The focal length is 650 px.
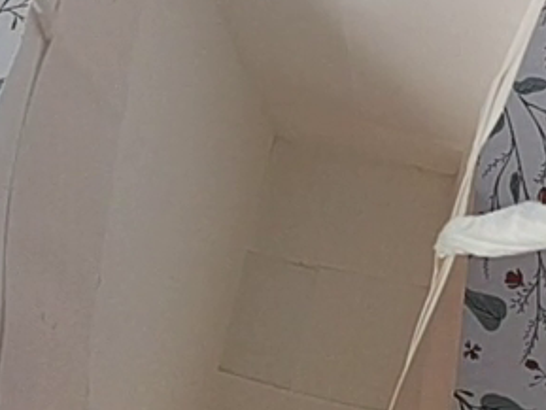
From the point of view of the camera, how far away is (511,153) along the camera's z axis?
37.3 cm

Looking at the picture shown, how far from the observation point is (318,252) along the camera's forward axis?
0.353 metres

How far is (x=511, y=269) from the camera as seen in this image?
35.9 cm

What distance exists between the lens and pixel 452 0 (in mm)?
165

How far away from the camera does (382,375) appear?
34.1 cm

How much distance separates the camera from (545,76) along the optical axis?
382 mm

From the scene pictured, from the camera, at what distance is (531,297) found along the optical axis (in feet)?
1.165

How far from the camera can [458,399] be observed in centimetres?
34.6

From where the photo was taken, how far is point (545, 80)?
382 mm
